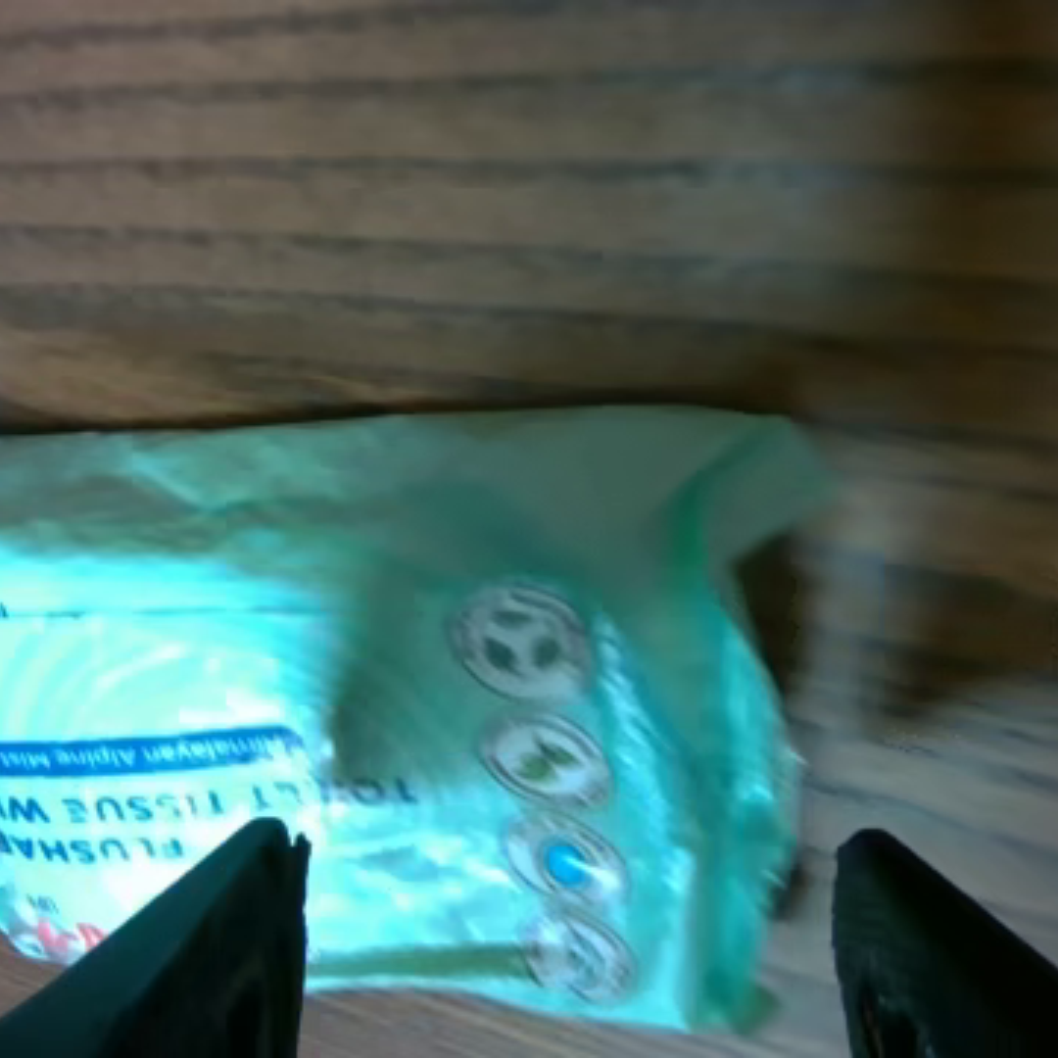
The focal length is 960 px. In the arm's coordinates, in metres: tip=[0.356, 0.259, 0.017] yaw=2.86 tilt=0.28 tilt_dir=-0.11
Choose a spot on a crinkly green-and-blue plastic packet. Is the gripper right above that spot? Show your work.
Crinkly green-and-blue plastic packet: pixel (377, 630)
Where the gripper would land: (606, 837)
Error right in the image ≈ -0.024 m
Error up in the image ≈ 0.021 m
Image right, in the arm's axes = (cos(yaw), sin(yaw)) = (cos(2.86), sin(2.86)) = (-0.961, 0.278)
Image up, in the arm's axes = (-sin(yaw), cos(yaw)) = (-0.278, -0.961)
Move = error right · image right + error up · image up = -0.024 · (-0.961, 0.278) + 0.021 · (-0.278, -0.961) = (0.017, -0.027) m
Target = tip + move = (0.356, 0.259) + (0.017, -0.027) = (0.373, 0.232) m
Length of the move = √(0.017² + (-0.027)²) = 0.032 m
Lined up (within 0.02 m)? 0.032 ≥ 0.02, so no
